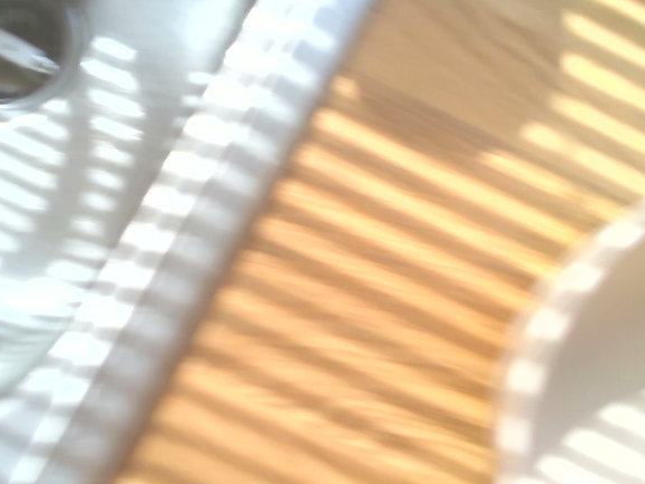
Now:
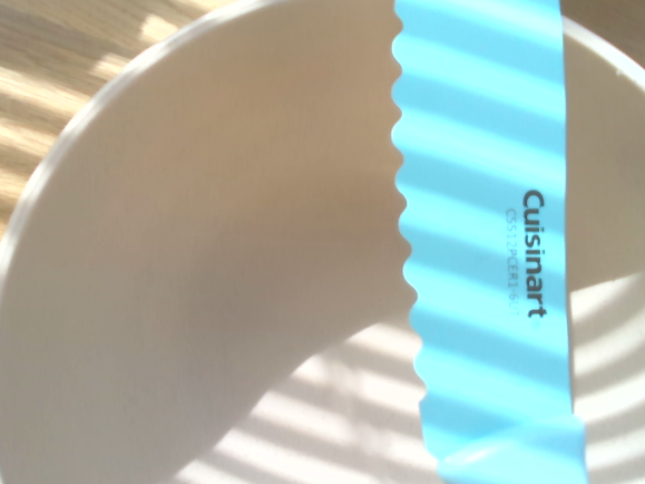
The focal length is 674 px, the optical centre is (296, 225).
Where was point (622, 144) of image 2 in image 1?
out of view
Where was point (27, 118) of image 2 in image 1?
[427, 194]
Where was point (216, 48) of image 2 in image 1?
out of view
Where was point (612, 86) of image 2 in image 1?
out of view
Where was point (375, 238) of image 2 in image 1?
out of view
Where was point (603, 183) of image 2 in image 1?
out of view
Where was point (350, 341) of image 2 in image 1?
out of view
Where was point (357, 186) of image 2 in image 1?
out of view
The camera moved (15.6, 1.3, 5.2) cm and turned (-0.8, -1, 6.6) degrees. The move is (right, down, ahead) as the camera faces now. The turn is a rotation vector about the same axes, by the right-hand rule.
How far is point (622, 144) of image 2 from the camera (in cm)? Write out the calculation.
Same point in image 1: out of view, so can't triangulate
Depth by eye ≈ 18.2 cm
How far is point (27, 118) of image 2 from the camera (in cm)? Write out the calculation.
Same point in image 1: (427, 194)
Lens distortion: small
With the camera's turn undone = (427, 194) rotated by (0.8, 1, -6.6) degrees = (434, 169)
Parallax in x = 434 - 27 = 407 px
Pixels from centre = 434 - 296 = 138 px
Depth = (focal length · move right - pixels from centre · move ahead) / parallax = (674 · 15.6 - 138 · 5.2) / 407 = (10514.4 - 717.6) / 407 = 9796.8 / 407 = 24.1 cm
